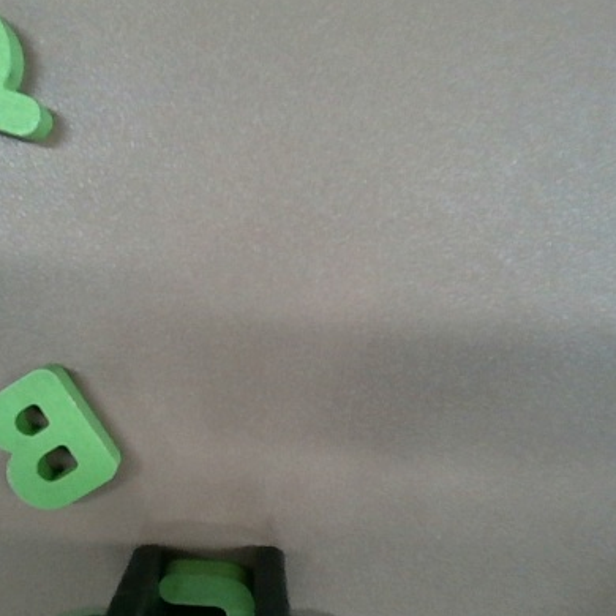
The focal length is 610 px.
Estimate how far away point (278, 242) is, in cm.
14.3
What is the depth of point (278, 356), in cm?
14.8
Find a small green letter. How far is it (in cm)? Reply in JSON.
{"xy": [38, 420], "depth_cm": 15.0}
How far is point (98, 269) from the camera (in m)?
0.144
